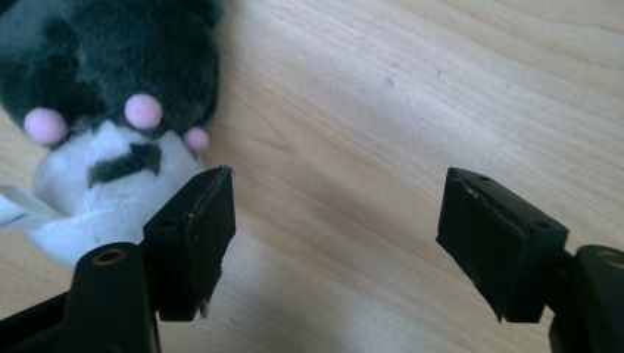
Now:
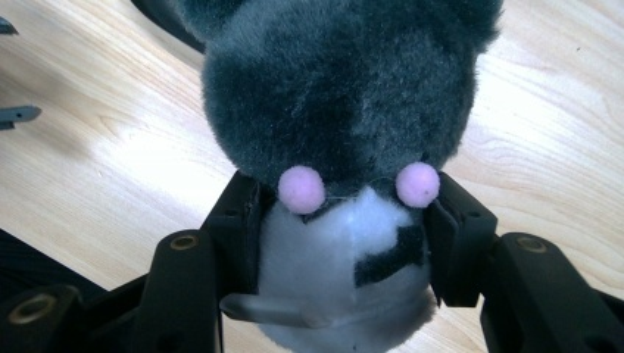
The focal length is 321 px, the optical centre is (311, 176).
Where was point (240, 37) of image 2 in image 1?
moved
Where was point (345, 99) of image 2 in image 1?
moved
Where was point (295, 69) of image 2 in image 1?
moved
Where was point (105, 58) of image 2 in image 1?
out of view
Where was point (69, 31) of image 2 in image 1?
out of view
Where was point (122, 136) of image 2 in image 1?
out of view
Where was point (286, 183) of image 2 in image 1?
moved
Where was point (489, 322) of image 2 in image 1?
on the gripper
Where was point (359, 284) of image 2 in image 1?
moved
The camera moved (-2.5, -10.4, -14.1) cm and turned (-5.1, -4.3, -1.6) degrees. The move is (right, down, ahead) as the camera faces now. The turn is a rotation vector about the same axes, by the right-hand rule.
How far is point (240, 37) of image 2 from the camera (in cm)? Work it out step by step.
Same point in image 1: it moved, so can't triangulate
Depth by eye: about 6.8 cm
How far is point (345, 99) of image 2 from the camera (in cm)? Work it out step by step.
Same point in image 1: it moved, so can't triangulate
Depth by eye: about 6.8 cm
